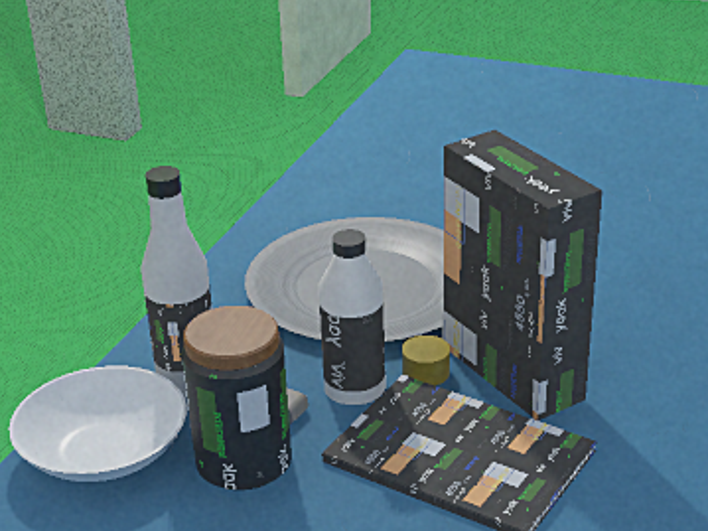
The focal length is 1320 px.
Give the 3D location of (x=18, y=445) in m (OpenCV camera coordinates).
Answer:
(-0.294, 0.157, 1.150)

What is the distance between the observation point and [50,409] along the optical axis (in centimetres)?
121.5

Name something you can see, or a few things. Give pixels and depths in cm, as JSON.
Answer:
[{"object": "box", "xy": [519, 271], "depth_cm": 116.1}, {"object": "cylinder", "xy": [426, 360], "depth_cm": 125.1}, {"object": "bottle", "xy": [352, 322], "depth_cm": 119.4}]

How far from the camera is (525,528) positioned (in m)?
1.073

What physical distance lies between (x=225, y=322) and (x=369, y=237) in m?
0.414

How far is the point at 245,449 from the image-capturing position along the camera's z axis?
1.110 meters

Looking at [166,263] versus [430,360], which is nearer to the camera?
[166,263]

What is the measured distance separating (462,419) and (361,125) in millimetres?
666

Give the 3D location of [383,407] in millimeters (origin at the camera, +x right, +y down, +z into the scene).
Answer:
(27, 132, 1219)

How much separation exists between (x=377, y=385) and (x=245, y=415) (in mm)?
187

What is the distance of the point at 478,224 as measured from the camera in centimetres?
119.6

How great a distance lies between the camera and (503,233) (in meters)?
1.165

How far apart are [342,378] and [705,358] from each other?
360mm

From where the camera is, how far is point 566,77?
1.887 metres

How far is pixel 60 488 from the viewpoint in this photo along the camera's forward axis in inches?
45.28

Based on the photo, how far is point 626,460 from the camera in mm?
1157
